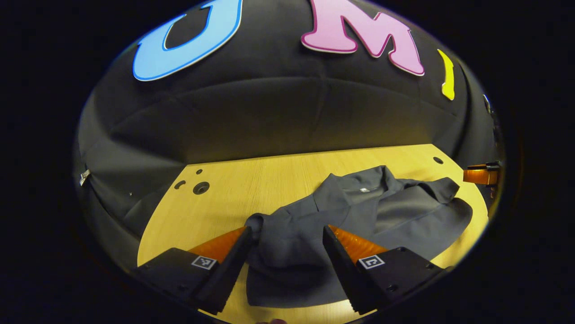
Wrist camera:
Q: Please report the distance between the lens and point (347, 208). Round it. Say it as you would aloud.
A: Twenty-three centimetres
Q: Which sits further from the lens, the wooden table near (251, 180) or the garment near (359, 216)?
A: The wooden table
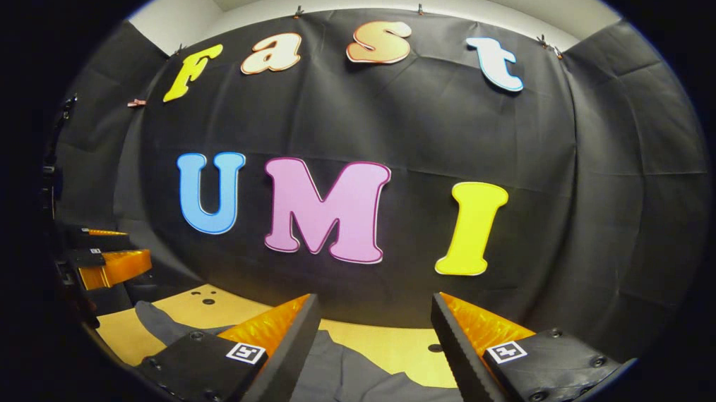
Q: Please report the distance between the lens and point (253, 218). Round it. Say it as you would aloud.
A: Sixty-four centimetres
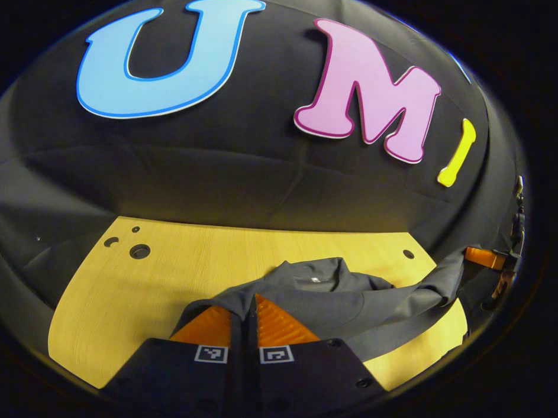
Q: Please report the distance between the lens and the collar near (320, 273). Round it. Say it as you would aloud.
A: Forty centimetres
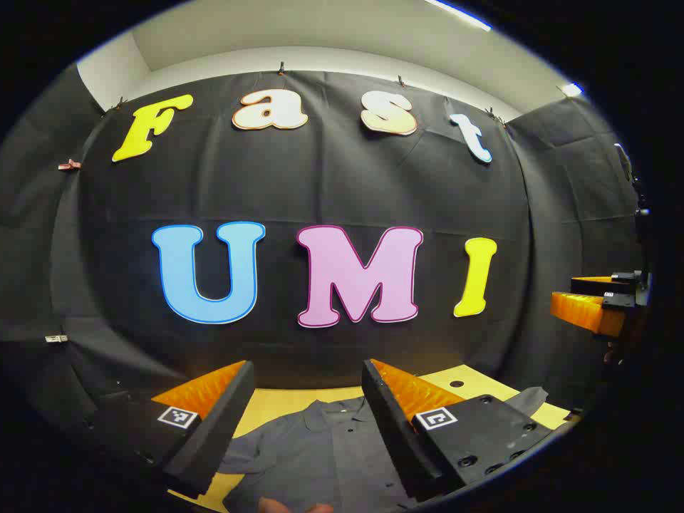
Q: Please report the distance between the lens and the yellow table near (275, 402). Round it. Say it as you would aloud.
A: Fifty-six centimetres
